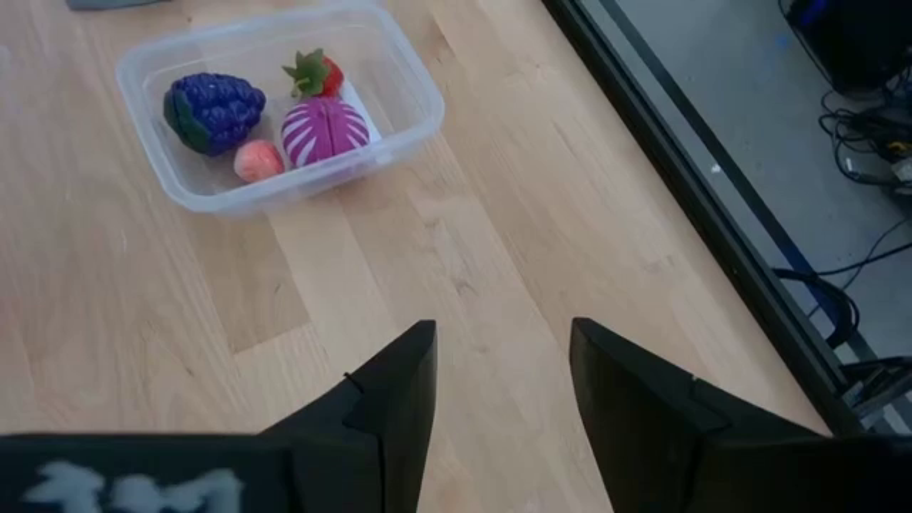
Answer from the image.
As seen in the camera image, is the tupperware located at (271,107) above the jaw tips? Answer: Yes.
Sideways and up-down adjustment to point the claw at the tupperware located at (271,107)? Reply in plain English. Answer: Pointing the fingers straight at the tupperware located at (271,107) calls for a shift of 5.6 inches to the left and 1.7 inches up.
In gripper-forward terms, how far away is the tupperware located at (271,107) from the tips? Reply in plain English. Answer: The remaining forward travel before the fingers are even with the tupperware located at (271,107) is 9.7 inches.
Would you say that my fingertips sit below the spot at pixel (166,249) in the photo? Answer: Yes.
